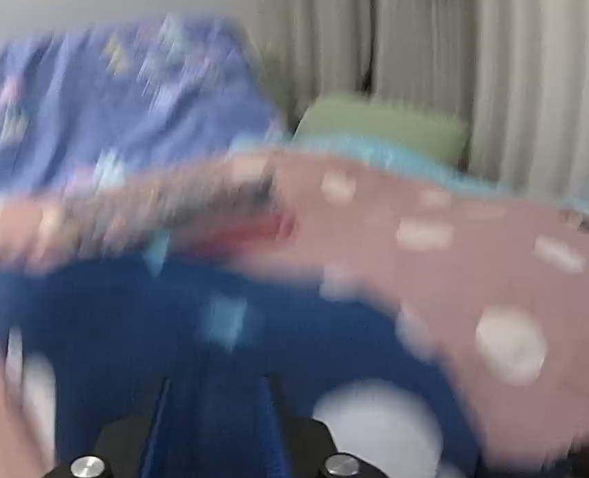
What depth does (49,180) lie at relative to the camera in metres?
0.91

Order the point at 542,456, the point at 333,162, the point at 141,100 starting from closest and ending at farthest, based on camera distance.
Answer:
the point at 542,456 → the point at 333,162 → the point at 141,100

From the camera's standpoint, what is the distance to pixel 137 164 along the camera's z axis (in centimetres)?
103.6

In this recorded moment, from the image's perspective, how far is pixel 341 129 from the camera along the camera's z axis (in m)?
1.26

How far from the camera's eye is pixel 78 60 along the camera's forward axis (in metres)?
1.00

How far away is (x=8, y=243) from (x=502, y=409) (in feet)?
2.26

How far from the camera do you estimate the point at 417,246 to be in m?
0.47

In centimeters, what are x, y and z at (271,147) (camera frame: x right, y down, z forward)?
(-5.1, -21.8, 99.3)

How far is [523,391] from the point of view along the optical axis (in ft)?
0.94

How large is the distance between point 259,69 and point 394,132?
52.5cm

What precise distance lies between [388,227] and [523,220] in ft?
0.73

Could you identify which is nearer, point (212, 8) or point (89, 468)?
point (89, 468)

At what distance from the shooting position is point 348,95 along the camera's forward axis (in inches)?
57.63

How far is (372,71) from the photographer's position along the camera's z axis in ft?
4.40

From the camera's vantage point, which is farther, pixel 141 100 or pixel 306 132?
pixel 306 132

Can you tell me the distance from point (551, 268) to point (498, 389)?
0.696ft

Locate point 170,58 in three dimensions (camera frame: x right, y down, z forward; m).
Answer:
(-0.355, -0.559, 1.171)

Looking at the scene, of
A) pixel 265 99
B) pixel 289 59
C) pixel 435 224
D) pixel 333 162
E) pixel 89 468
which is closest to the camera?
pixel 89 468

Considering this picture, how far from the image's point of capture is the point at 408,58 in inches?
47.61

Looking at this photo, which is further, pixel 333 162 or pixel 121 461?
pixel 333 162

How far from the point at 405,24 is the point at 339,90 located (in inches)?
15.11

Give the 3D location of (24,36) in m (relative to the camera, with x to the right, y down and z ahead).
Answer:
(-0.766, -0.642, 0.973)

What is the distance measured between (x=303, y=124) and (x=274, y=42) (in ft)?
1.63
